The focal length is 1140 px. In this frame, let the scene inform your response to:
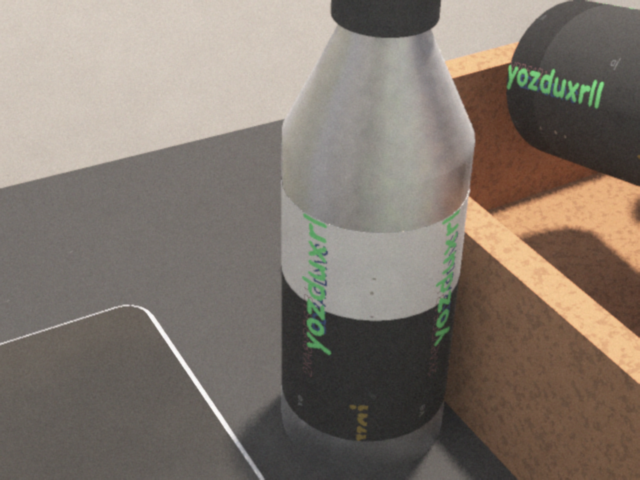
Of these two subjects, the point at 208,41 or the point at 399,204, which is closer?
the point at 399,204

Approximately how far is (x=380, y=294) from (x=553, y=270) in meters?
0.056

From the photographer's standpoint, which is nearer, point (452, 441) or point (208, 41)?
point (452, 441)

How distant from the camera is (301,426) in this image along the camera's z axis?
1.244 feet

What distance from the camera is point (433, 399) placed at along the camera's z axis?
1.224 feet

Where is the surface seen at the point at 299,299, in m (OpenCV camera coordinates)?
(-0.006, 0.018, 0.349)

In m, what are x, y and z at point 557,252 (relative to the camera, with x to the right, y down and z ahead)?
(0.099, 0.005, 0.476)

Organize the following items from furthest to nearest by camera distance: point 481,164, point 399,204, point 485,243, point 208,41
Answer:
point 208,41
point 481,164
point 485,243
point 399,204

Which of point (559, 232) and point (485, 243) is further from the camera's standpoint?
point (559, 232)

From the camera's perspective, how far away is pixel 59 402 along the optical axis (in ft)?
1.282

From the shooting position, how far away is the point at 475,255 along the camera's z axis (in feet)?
1.185

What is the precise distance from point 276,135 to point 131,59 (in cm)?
40.4

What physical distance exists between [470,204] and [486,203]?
124 millimetres

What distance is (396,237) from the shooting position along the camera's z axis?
0.322m

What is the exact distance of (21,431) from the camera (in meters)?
0.380

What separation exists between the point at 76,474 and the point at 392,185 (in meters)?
0.144

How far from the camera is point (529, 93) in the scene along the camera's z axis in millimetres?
415

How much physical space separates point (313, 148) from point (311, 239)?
0.096ft

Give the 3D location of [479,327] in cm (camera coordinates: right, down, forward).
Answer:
(5.2, 2.9, 37.2)

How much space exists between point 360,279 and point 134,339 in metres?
0.121

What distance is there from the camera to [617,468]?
32.7 cm

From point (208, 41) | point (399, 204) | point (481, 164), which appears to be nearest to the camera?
point (399, 204)

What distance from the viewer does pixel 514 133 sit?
0.482 metres
